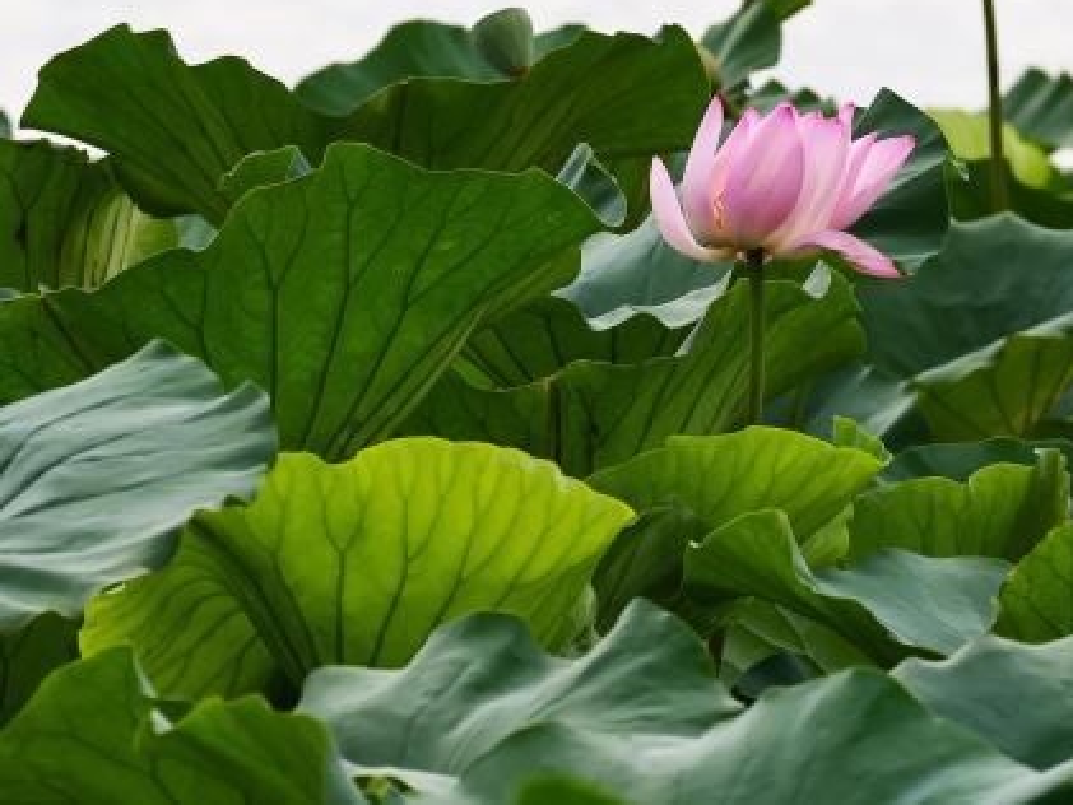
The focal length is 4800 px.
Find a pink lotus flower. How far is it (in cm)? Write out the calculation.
Pixel: (778, 187)
Edge pixels: (651, 197), (895, 174)
Apparent size = √((895 − 651)² + (197 − 174)²) = 245 px
Actual size ≈ 20.1 cm
Depth = focal length × actual size ÷ apparent size = 4800 × 20.1 ÷ 245 = 393.8 cm
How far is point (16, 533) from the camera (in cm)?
360.2
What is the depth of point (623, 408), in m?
4.064
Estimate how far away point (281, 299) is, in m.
3.898
